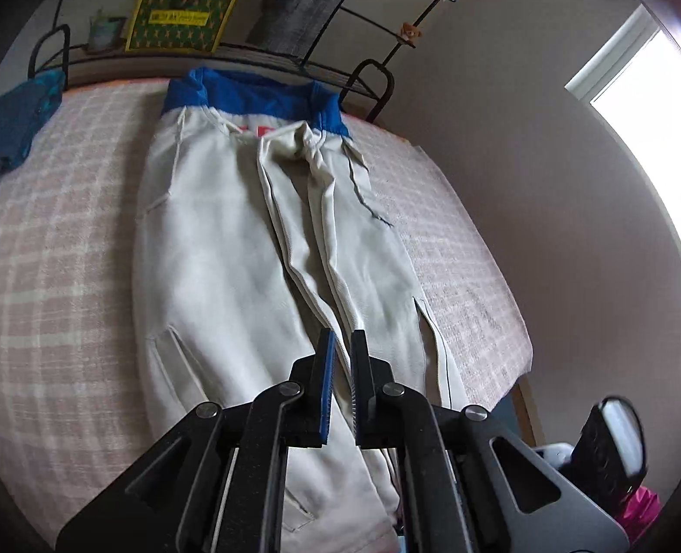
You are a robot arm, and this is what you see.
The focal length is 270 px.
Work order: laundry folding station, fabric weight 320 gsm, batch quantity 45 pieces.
how far past the point at (x=115, y=304) is the point at (x=446, y=171), depth-wise
Answer in inches. Round it. Just the number.
=> 40
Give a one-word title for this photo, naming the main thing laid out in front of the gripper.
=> Garment
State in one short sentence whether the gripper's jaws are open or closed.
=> The jaws are slightly open, with a narrow gap between them.
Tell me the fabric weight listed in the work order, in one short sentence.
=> The fabric weight listed is 320 gsm.
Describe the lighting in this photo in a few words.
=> Dim indoors, with a bright window
